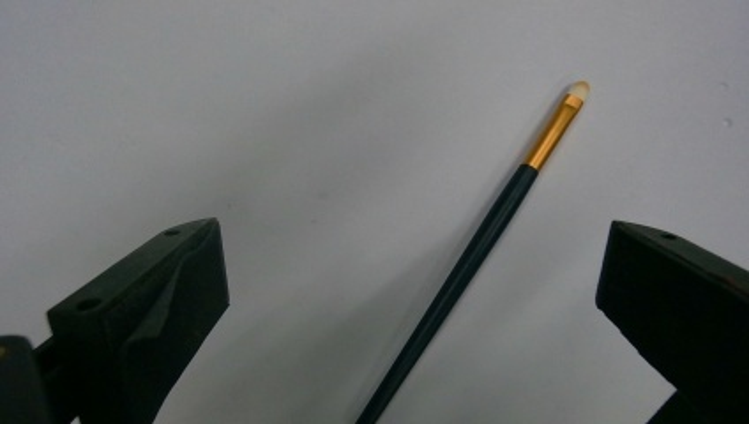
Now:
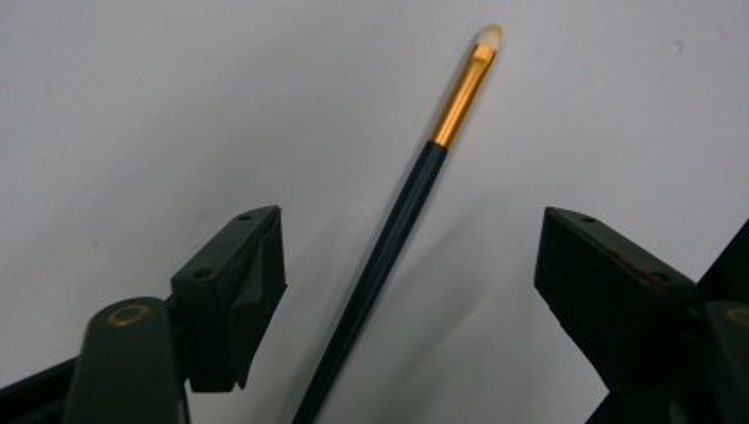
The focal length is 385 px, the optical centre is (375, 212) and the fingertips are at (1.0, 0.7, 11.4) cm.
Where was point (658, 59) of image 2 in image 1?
[712, 129]
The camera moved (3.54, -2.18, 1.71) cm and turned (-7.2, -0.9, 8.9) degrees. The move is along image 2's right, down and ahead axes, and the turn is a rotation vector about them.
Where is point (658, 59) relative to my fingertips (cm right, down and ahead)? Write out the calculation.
Same point in image 1: (712, 129)
Lens distortion: small
Corrected for the turn = (712, 129) rotated by (7.2, 0.9, -8.9) degrees = (717, 20)
Shift in x = 717 - 658 = 59 px
Pixels from centre = 717 - 375 = 342 px
Depth = (focal length × move right - pixels from centre × move ahead) / shift = (385 × 3.54 - 342 × 1.71) / 59 = (1362.9 - 584.82) / 59 = 778.08 / 59 = 13.2 cm
Right of the camera = (x - centre x) × depth / focal length = (658 - 375) × 13.2 / 385 = 9.7 cm
Down from the camera = (y - centre y) × depth / focal length = (59 - 212) × 13.2 / 385 = -5.2 cm
Offset = (right, down, depth) - fingertips = (9.7, -5.2, 13.2) - (1.0, 0.7, 11.4) = (8.7, -5.9, 1.8) cm
Is that point where the fingertips would close? no
